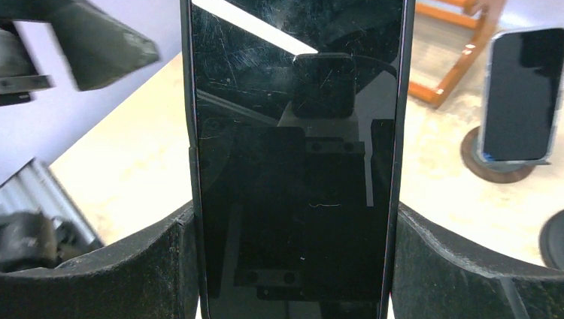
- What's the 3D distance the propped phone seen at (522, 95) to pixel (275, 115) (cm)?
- 35.4 cm.
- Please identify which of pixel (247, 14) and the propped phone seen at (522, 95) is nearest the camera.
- Pixel (247, 14).
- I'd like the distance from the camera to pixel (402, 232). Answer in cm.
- 10.8 cm.
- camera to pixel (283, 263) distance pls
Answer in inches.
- 4.7 in.
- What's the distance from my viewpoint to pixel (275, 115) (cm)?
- 10.7 cm.
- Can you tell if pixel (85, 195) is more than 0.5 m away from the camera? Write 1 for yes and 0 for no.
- 1
